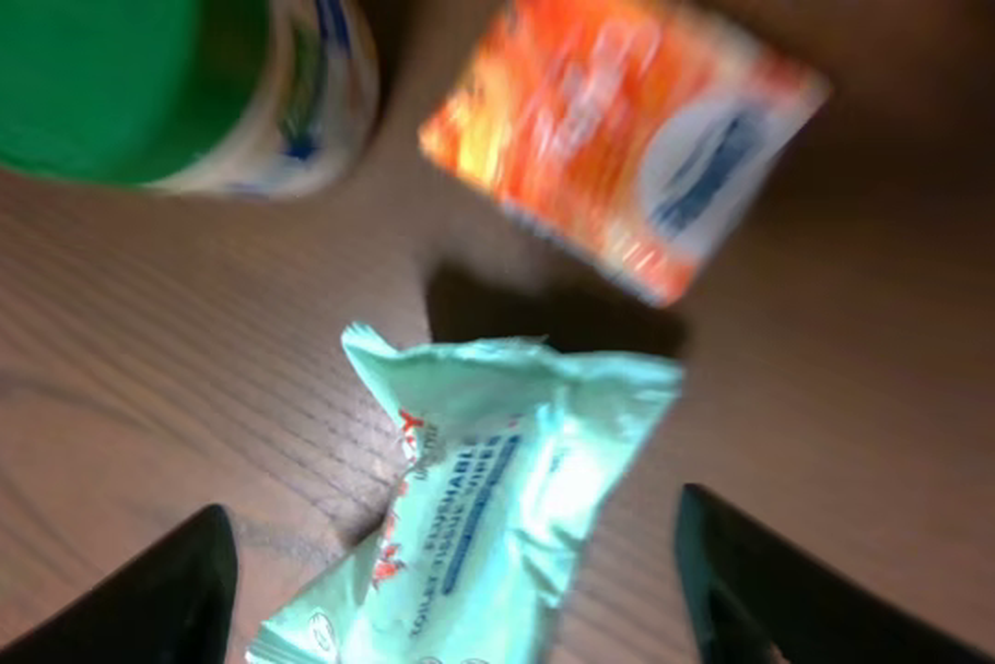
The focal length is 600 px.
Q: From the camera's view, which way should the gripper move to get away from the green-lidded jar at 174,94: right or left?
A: right
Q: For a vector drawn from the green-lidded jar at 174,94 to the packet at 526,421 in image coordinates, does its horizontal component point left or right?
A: right
